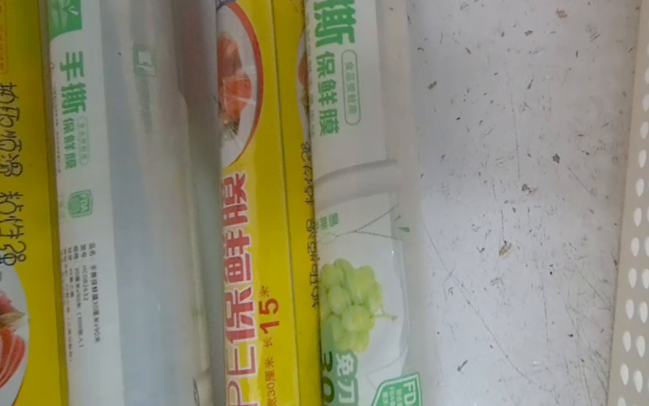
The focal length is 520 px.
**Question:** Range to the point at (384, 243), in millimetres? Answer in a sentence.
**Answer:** The depth of the point at (384, 243) is 225 millimetres.

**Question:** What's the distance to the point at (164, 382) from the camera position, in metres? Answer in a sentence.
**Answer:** The z-distance from the camera to the point at (164, 382) is 0.236 metres.

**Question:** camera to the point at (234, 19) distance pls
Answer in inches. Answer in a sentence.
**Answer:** In camera coordinates, the point at (234, 19) has a depth of 9.8 inches.

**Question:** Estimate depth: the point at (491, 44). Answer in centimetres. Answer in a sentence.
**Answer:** The point at (491, 44) appears at a camera distance of 27.4 centimetres.

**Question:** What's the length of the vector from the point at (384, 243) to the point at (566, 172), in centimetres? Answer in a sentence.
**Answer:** The direct distance between the point at (384, 243) and the point at (566, 172) works out to 11.6 centimetres.

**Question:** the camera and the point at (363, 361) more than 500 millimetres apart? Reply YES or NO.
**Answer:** NO.

